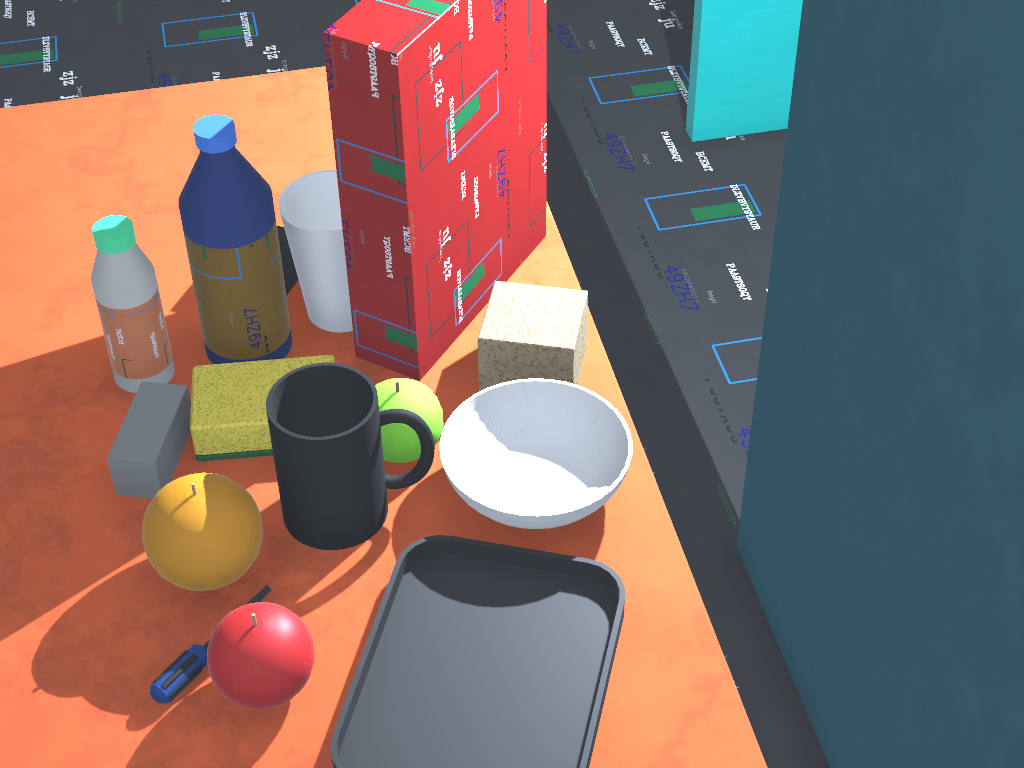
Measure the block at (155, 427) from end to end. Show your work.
Real size: about 9.2 cm
Endpoints: (127, 495), (174, 384)
Size in pixels = sqrt((174 - 127)^2 + (495 - 384)^2) = 121 px
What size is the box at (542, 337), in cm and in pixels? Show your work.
Real size: about 8.7 cm
Endpoints: (478, 336), (586, 338)
Size in pixels = sqrt((586 - 478)^2 + (338 - 336)^2) = 108 px
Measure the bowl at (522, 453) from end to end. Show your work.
Real size: about 13.8 cm
Endpoints: (440, 453), (631, 453)
Size in pixels = 631 - 440 = 191 px
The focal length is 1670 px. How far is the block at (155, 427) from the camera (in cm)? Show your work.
Depth = focal length * real size / size in pixels = 1670 * 9.2 / 121 = 127.0 cm
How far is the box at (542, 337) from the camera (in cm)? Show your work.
Depth = focal length * real size / size in pixels = 1670 * 8.7 / 108 = 134.5 cm
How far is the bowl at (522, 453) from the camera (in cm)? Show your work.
Depth = focal length * real size / size in pixels = 1670 * 13.8 / 191 = 120.7 cm
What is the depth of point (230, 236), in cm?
123.2
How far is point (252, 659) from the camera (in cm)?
105.0
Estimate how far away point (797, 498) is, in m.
2.016
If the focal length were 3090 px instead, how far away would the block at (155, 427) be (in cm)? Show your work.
Depth = focal length * real size / size in pixels = 3090 * 9.2 / 121 = 234.9 cm
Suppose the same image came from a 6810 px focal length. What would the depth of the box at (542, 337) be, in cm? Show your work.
Depth = focal length * real size / size in pixels = 6810 * 8.7 / 108 = 548.6 cm
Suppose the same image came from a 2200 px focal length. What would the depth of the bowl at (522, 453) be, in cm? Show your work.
Depth = focal length * real size / size in pixels = 2200 * 13.8 / 191 = 159.0 cm
